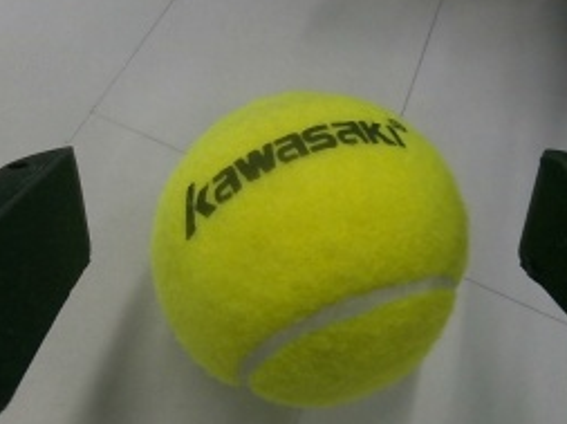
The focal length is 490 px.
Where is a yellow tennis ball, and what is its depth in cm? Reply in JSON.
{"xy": [310, 236], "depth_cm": 7.8}
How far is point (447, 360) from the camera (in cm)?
13.9
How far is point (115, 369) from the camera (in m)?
0.123
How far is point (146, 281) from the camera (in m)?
0.134
